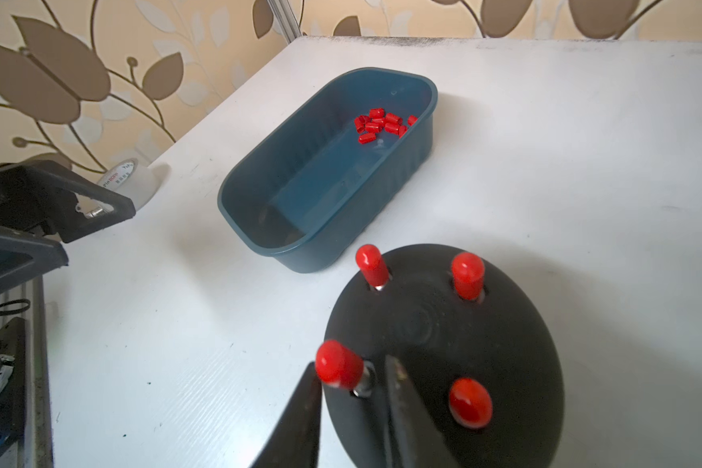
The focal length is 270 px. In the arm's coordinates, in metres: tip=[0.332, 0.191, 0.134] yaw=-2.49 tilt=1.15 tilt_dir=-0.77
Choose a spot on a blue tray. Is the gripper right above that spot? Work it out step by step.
Blue tray: pixel (312, 184)
Where the gripper would land: (351, 377)
Offset right in the picture ≈ -0.098 m
Offset up in the picture ≈ 0.244 m
Picture right, in the arm's axes = (cos(yaw), sin(yaw)) = (cos(-2.49), sin(-2.49)) = (-0.795, -0.606)
Picture up, in the arm's axes = (-sin(yaw), cos(yaw)) = (0.606, -0.795)
Move = offset right × picture right + offset up × picture up = -0.098 × (-0.795, -0.606) + 0.244 × (0.606, -0.795) = (0.226, -0.135) m
Goal = tip + move = (0.332, 0.191) + (0.226, -0.135) = (0.558, 0.056) m
Distance to move = √(0.226² + (-0.135)²) = 0.263 m
Lined up (within 0.02 m)? 0.263 ≥ 0.02, so no
